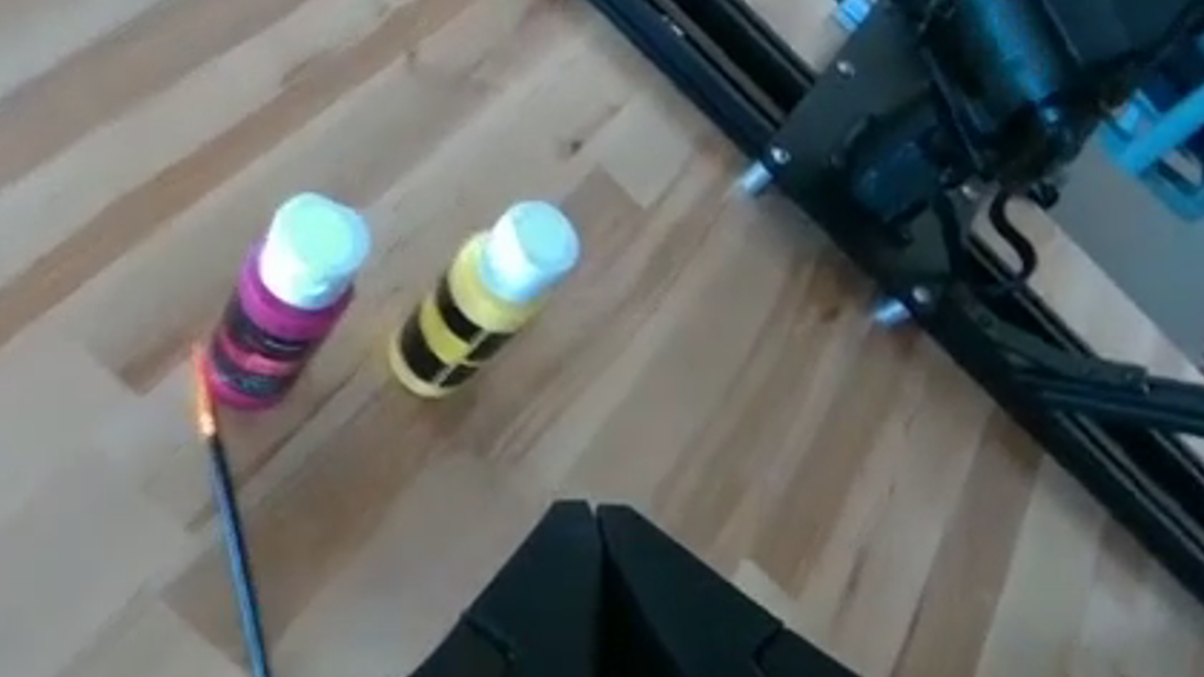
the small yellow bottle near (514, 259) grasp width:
3.2 centimeters
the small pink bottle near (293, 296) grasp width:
3.1 centimeters
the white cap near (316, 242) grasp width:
2.7 centimeters
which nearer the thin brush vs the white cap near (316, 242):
the white cap
